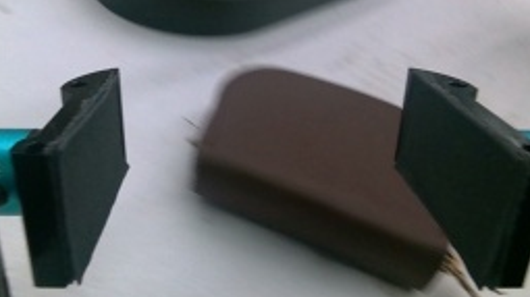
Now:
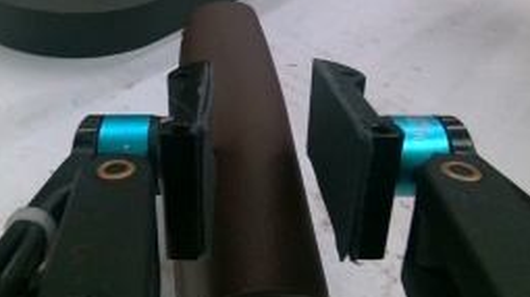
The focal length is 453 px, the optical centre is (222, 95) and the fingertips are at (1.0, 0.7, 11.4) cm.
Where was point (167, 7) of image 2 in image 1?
[269, 3]
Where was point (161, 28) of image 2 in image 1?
[261, 19]
